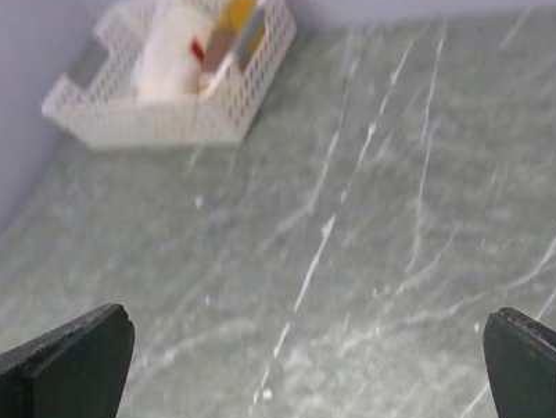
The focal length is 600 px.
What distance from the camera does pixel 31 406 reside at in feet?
0.334

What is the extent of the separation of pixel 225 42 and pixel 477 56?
0.938ft

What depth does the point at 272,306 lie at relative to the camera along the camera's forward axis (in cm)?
54.0

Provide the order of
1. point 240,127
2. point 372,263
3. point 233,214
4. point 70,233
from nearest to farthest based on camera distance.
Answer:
point 372,263 → point 233,214 → point 240,127 → point 70,233

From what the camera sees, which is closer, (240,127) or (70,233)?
(240,127)

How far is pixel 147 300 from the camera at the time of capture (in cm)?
62.5

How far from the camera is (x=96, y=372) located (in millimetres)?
129

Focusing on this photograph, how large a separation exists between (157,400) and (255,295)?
128 millimetres

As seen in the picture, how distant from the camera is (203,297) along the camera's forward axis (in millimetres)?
588

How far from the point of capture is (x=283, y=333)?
0.516 meters

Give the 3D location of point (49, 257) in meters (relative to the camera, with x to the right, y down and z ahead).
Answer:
(-0.277, 0.061, 0.756)

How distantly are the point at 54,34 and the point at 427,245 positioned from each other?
68.3 centimetres

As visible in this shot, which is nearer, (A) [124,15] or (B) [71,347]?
(B) [71,347]

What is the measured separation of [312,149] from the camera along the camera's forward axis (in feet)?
2.096

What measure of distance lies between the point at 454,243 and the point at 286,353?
0.168 meters

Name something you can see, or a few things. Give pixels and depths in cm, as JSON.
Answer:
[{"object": "basket", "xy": [147, 124], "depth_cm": 74.1}]

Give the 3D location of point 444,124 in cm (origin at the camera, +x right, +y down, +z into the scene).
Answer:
(15.9, -8.0, 56.8)

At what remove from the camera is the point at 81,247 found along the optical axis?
73.4 centimetres
